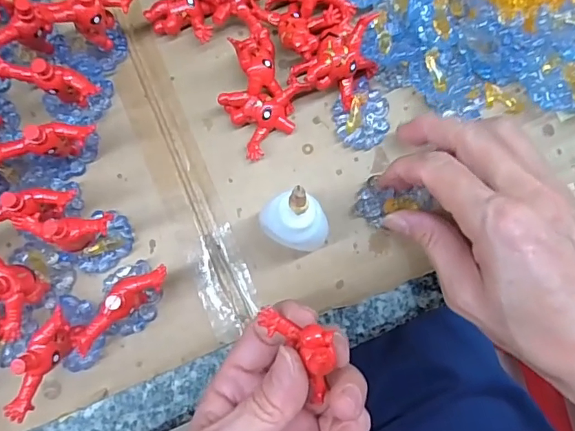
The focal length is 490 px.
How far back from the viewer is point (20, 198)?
223 mm

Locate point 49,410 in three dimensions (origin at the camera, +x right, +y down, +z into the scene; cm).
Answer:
(-12.6, 10.3, 25.3)

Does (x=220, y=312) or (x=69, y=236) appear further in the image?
(x=220, y=312)

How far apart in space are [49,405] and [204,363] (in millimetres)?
84

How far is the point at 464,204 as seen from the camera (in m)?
0.209

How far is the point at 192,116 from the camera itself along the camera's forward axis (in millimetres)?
278

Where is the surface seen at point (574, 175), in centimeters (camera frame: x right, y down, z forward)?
(16.0, -2.3, 27.7)

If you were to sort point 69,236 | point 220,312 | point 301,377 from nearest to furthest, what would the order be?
point 301,377 → point 69,236 → point 220,312

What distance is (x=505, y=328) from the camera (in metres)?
0.207

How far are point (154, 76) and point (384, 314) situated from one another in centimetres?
18.8

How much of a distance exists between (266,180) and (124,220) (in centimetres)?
8.1

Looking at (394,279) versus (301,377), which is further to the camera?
(394,279)

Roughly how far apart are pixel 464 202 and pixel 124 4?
195 mm

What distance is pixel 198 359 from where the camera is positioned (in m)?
0.263

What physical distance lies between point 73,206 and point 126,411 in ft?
0.374

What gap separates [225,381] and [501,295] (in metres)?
0.128

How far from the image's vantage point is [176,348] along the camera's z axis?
10.17 inches

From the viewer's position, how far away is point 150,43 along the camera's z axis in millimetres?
284

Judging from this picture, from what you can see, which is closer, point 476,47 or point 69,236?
point 69,236

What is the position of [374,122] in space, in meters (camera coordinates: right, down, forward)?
(0.049, -0.052, 0.277)

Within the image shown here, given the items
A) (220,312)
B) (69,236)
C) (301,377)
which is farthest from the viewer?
(220,312)

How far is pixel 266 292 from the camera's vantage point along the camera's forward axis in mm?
262

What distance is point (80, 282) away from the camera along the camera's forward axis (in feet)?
0.860
